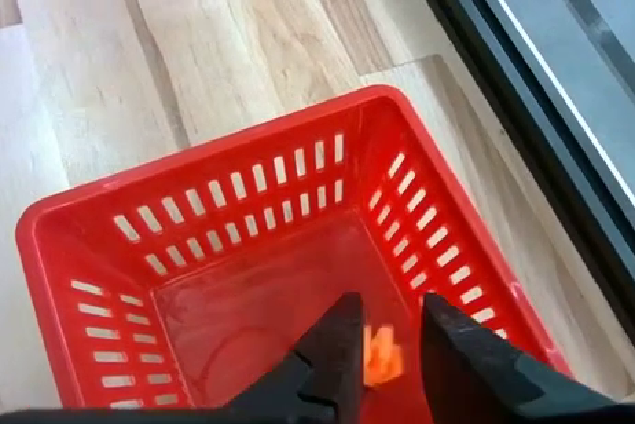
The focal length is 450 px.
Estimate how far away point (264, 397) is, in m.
0.061
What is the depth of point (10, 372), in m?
0.152
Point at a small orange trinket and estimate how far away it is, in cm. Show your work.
Position in the image: (382, 354)
Opposite edges: (381, 327), (385, 383)
Span in the image = sqrt((385 - 381)^2 + (383 - 327)^2) = 56 px
Actual span ≈ 2.0 cm
Depth = focal length * actual span / span in the image = 450 * 2.0 / 56 = 16.1 cm
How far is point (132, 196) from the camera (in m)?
0.123
